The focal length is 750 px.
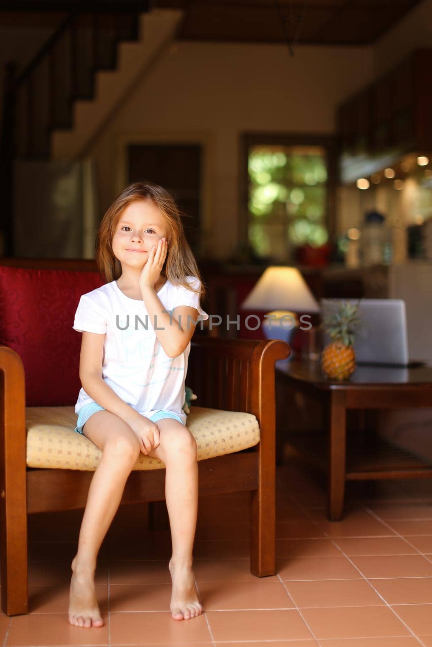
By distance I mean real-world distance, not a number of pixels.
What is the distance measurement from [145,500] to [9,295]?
2.58ft

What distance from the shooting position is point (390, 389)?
256 centimetres

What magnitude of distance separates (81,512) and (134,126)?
5.23 m

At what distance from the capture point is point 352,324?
284 centimetres

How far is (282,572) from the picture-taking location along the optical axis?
2.08 meters

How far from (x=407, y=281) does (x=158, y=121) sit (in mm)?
3244

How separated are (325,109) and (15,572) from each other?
650 centimetres

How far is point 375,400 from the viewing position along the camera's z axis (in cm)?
256

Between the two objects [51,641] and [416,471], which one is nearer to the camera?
[51,641]

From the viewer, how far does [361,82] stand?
7.46 meters

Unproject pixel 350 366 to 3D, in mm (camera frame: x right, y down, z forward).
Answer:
(481, 155, 2685)

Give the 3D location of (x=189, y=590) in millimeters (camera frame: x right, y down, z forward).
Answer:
(-63, 635, 1781)

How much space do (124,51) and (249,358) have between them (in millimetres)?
4691

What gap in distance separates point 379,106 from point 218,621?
17.9ft

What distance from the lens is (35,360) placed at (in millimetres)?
2269

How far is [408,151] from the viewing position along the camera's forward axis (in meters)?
5.81

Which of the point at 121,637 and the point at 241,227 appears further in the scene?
the point at 241,227

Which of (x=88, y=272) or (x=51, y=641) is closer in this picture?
(x=51, y=641)

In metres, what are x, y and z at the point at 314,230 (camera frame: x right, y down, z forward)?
(1.00, -0.95, 7.59)

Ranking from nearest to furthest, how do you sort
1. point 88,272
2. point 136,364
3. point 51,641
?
point 51,641 < point 136,364 < point 88,272

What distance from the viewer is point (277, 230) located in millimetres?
7519

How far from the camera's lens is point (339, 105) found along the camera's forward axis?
7.47 meters

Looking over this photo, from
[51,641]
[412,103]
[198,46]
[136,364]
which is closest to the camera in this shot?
[51,641]
